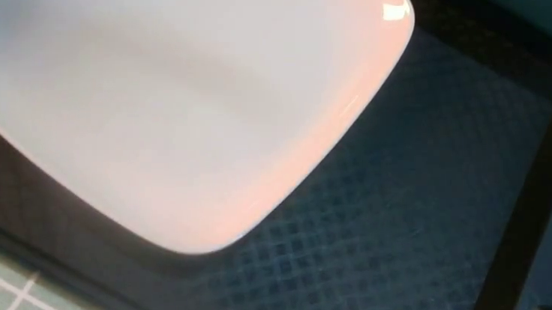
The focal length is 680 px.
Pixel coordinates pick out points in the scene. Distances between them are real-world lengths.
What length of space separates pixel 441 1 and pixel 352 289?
0.734 ft

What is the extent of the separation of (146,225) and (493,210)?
0.719ft

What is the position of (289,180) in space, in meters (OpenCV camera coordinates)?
(0.008, 0.015, 0.401)

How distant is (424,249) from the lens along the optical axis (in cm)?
41.7

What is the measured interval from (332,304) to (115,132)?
0.531 feet

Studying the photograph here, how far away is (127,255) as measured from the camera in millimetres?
388

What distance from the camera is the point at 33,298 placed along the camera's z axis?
37.3 cm

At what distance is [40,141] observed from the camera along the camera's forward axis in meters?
0.396

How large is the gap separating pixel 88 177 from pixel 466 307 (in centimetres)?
23.5

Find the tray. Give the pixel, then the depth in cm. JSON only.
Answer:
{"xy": [409, 213], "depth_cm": 42.4}

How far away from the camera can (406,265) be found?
41.1 cm

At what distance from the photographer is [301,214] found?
0.413 meters

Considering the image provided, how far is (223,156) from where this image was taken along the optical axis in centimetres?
41.0

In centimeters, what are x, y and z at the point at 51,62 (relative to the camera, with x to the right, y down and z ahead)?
(-13.1, -5.4, 41.7)

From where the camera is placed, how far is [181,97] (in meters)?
0.420
